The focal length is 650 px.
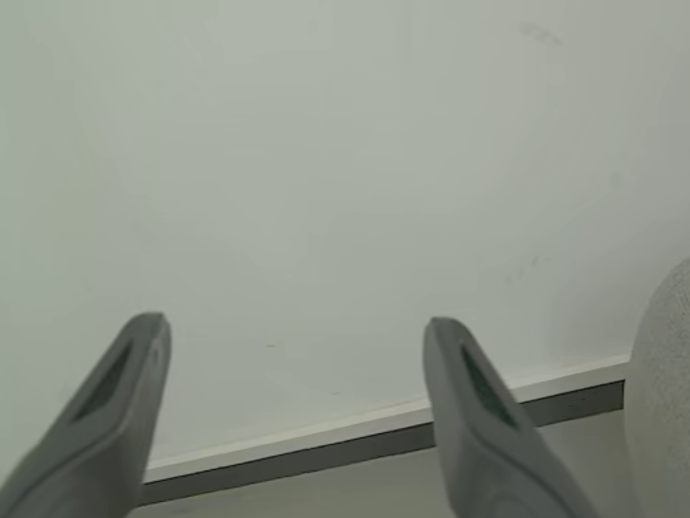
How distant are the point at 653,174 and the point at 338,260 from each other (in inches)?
12.24

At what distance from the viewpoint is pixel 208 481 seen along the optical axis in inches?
32.77

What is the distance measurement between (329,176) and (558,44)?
0.763ft

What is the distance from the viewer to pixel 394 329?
2.342 feet

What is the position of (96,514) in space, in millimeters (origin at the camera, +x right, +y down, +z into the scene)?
(-31, 32, 77)

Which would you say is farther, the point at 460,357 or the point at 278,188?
the point at 278,188

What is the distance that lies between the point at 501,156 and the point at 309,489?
46.4 centimetres

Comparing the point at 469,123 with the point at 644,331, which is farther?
the point at 469,123

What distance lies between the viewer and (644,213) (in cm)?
64.2

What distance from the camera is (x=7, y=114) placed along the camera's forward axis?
0.62 metres

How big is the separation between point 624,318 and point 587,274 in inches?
2.71

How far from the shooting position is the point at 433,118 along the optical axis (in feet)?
1.99

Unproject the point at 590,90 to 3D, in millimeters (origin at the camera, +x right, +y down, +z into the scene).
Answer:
(215, -148, 590)

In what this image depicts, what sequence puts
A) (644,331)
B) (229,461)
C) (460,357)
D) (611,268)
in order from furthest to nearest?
(229,461) > (611,268) > (644,331) > (460,357)

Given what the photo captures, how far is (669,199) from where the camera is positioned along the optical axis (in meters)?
0.63

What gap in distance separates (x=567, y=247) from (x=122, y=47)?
0.47 m

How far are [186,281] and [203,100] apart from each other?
0.20 m

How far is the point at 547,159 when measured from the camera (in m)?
0.62

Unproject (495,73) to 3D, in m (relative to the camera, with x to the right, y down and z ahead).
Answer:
(0.131, -0.163, 0.587)

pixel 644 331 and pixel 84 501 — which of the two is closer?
pixel 84 501

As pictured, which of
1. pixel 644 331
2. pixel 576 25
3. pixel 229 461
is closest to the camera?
pixel 644 331

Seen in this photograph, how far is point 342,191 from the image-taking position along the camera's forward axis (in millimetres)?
643

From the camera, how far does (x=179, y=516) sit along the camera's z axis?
83.1 cm
